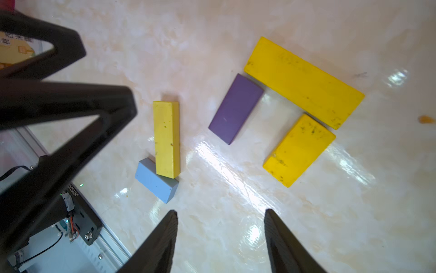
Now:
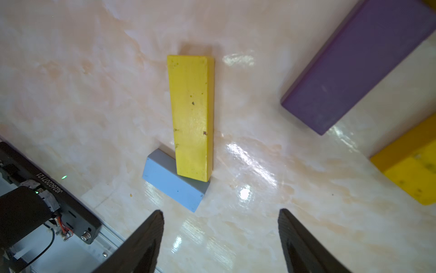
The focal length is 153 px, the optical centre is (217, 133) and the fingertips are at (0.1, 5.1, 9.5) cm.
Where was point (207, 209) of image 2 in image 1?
[178, 204]
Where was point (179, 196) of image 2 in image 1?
[157, 191]
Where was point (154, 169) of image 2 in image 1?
[142, 170]
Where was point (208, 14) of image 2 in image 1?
[175, 80]
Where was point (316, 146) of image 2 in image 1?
[235, 154]
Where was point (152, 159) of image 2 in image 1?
[141, 163]
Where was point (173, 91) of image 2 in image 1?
[155, 120]
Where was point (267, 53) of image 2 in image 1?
[204, 100]
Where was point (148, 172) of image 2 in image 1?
[138, 173]
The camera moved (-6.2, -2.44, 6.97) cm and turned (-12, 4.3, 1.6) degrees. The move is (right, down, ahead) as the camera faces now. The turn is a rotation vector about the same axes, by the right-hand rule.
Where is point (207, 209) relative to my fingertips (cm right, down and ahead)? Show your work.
Same point in image 1: (178, 204)
Lens distortion: small
Without the rotation = (178, 204) rotated by (12, -4.3, -1.6) degrees = (170, 170)
Parallax in y = 170 − 209 = -39 px
Pixels from centre = 170 − 133 = 37 px
Depth = (focal length × move down − pixels from centre × move ahead) ÷ parallax = (153 × (-2.44) − 37 × 6.97) ÷ (-39) = (-373.32 − 257.89) ÷ (-39) = -631.21 ÷ (-39) = 16.2 cm
Right of the camera ≈ -1.1 cm
Down from the camera ≈ 7.5 cm
From the fingertips = (right, down, depth) − fingertips = (-1.1, 7.5, 16.2) − (0.1, 5.1, 9.5) = (-1.2, 2.4, 6.7) cm
Would the fingertips close on that exact spot? no
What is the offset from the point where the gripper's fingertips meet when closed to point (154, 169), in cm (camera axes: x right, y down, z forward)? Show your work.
Same point in image 1: (142, 170)
Lens distortion: small
Without the rotation = (142, 170) rotated by (12, -4.3, -1.6) degrees = (130, 140)
Parallax in y = 140 − 169 = -29 px
Pixels from centre = 140 − 133 = 7 px
Depth = (focal length × move down − pixels from centre × move ahead) ÷ parallax = (153 × (-2.44) − 7 × 6.97) ÷ (-29) = (-373.32 − 48.79) ÷ (-29) = -422.11 ÷ (-29) = 14.6 cm
Right of the camera ≈ -6.1 cm
Down from the camera ≈ 3.2 cm
From the fingertips = (right, down, depth) − fingertips = (-6.1, 3.2, 14.6) − (0.1, 5.1, 9.5) = (-6.2, -1.9, 5.1) cm
Would the fingertips close on that exact spot? no
